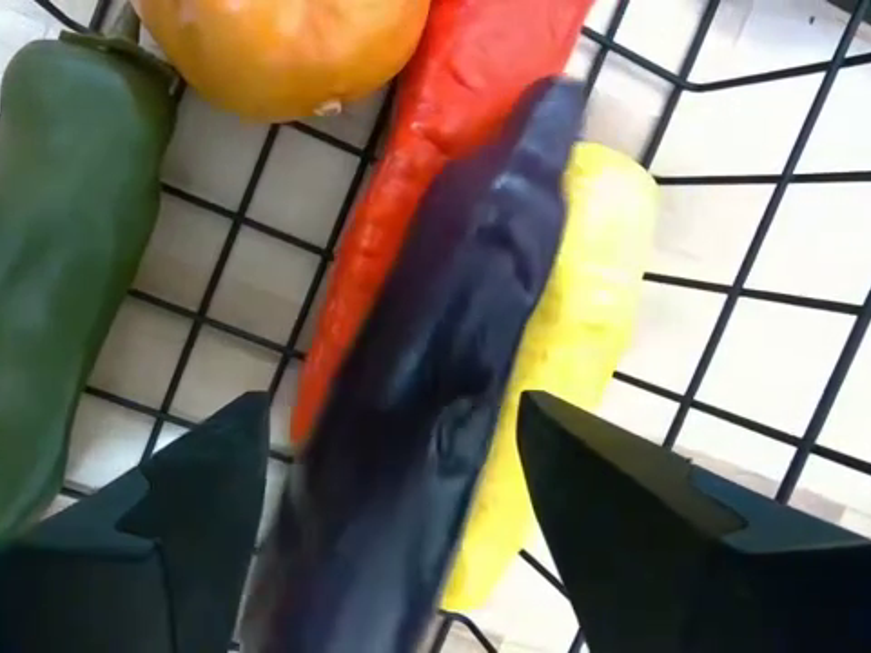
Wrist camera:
Prompt: If the purple eggplant at <447, 363> started tipping sideways toward the green pepper at <48, 272>, which side of the purple eggplant at <447, 363>, left or right as the camera sees it, would need a brace?
Response: left

Prompt: If someone looked at this image through the back of the sheet, on which side of the purple eggplant at <447, 363> would they see the green pepper at <48, 272>, left or right?
Response: right

